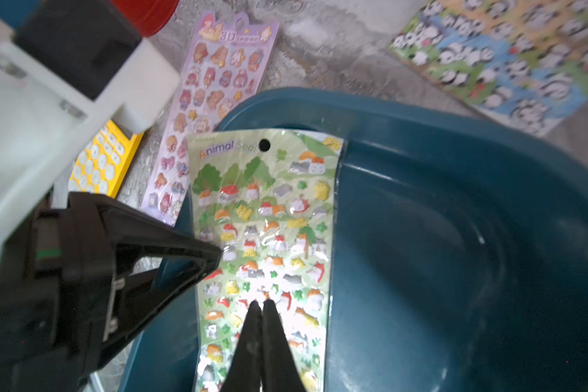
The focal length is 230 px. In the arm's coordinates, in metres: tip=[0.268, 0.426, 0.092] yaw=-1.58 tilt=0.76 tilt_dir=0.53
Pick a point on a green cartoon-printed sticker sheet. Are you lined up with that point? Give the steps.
Green cartoon-printed sticker sheet: at (269, 210)
Where the gripper would land if it went straight down: (309, 278)
Error right in the picture ~ -0.021 m
Error up in the picture ~ 0.042 m
Picture right, in the arm's axes = (cos(yaw), sin(yaw)) = (cos(-1.58), sin(-1.58)) = (-0.009, -1.000)
Picture up, in the arm's axes = (-sin(yaw), cos(yaw)) = (1.000, -0.009)
Move = error right * picture right + error up * picture up = -0.021 * (-0.009, -1.000) + 0.042 * (1.000, -0.009) = (0.042, 0.021) m
New position = tip + move = (0.268, 0.426) + (0.042, 0.021) = (0.310, 0.447) m
Distance to move = sqrt(0.042**2 + 0.021**2) = 0.047 m
Lined up (within 0.02 m)? 0.047 >= 0.02, so no
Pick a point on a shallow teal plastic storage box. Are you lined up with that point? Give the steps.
Shallow teal plastic storage box: at (413, 228)
Where the gripper would land if it went straight down: (309, 278)
Error right in the picture ~ 0.062 m
Error up in the picture ~ 0.032 m
Picture right, in the arm's axes = (cos(yaw), sin(yaw)) = (cos(-1.58), sin(-1.58)) = (-0.009, -1.000)
Picture up, in the arm's axes = (-sin(yaw), cos(yaw)) = (1.000, -0.009)
Move = error right * picture right + error up * picture up = 0.062 * (-0.009, -1.000) + 0.032 * (1.000, -0.009) = (0.031, -0.062) m
New position = tip + move = (0.268, 0.426) + (0.031, -0.062) = (0.299, 0.364) m
Distance to move = sqrt(0.031**2 + (-0.062)**2) = 0.069 m
Lined up (within 0.02 m)? 0.069 >= 0.02, so no
